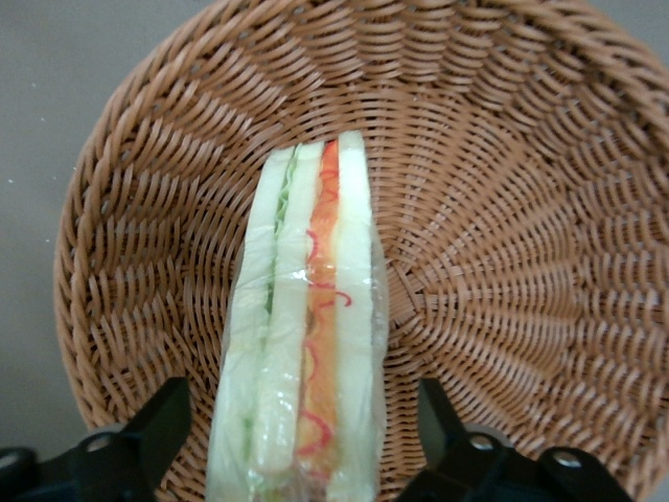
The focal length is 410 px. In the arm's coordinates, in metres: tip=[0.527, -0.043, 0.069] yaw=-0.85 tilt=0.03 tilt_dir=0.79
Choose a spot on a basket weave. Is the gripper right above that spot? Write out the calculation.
Basket weave: pixel (503, 208)
Going straight down, the gripper lands at: (307, 386)
Error right in the image ≈ 0.097 m
Error up in the image ≈ 0.069 m
Image right, in the arm's axes = (cos(yaw), sin(yaw)) = (cos(-0.85), sin(-0.85)) = (0.660, -0.751)
Image up, in the arm's axes = (-sin(yaw), cos(yaw)) = (0.751, 0.660)
Move = error right · image right + error up · image up = 0.097 · (0.660, -0.751) + 0.069 · (0.751, 0.660) = (0.116, -0.027) m
Target = tip + move = (0.527, -0.043) + (0.116, -0.027) = (0.643, -0.070) m
Length of the move = √(0.116² + (-0.027)²) = 0.119 m
Lined up (within 0.02 m)? 0.119 ≥ 0.02, so no
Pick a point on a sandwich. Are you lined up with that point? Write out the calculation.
Sandwich: pixel (307, 314)
Going straight down, the gripper lands at: (307, 386)
Error right in the image ≈ 0.002 m
Error up in the image ≈ 0.037 m
Image right, in the arm's axes = (cos(yaw), sin(yaw)) = (cos(-0.85), sin(-0.85)) = (0.660, -0.751)
Image up, in the arm's axes = (-sin(yaw), cos(yaw)) = (0.751, 0.660)
Move = error right · image right + error up · image up = 0.002 · (0.660, -0.751) + 0.037 · (0.751, 0.660) = (0.029, 0.023) m
Target = tip + move = (0.527, -0.043) + (0.029, 0.023) = (0.556, -0.020) m
Length of the move = √(0.029² + 0.023²) = 0.037 m
Lined up (within 0.02 m)? 0.037 ≥ 0.02, so no
